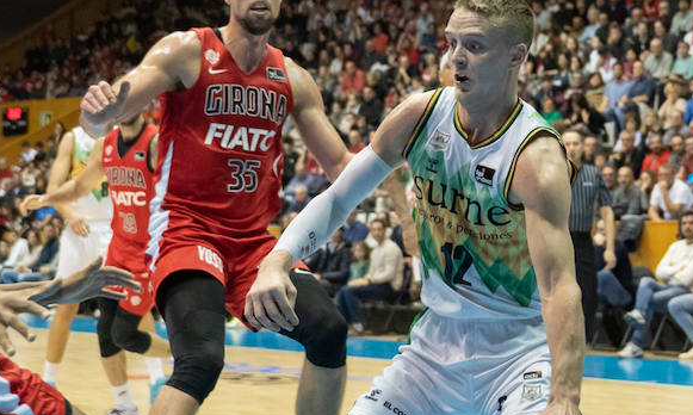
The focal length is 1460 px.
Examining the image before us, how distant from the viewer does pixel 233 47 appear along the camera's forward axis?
217 inches

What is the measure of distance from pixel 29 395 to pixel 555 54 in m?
17.9

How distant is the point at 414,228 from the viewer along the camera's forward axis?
4.71m

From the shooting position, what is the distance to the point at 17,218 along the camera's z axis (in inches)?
1084

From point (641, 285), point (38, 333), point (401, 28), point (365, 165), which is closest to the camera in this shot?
point (365, 165)

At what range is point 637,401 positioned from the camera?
10567mm

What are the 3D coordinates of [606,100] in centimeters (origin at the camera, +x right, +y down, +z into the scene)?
(336, -138, 1882)

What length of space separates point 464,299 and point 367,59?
2232 cm

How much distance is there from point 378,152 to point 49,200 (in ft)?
18.1

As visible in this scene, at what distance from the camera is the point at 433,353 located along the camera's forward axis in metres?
4.07

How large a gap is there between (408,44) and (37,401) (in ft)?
70.9

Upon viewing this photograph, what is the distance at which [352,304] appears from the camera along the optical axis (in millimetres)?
17702

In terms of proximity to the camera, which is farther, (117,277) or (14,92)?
(14,92)

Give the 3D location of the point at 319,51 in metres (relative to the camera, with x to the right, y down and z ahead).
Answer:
(-0.52, -3.00, 28.43)

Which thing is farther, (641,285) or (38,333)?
(38,333)

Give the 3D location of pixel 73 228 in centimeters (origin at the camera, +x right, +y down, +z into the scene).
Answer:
(-186, 15, 1009)

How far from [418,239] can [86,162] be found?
5.57 m

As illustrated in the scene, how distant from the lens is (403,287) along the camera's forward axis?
17806 millimetres

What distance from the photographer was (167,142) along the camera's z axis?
558 centimetres

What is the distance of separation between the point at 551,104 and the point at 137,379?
8.74m

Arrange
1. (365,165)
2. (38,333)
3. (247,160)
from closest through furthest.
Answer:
1. (365,165)
2. (247,160)
3. (38,333)

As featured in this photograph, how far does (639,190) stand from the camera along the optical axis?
16107mm
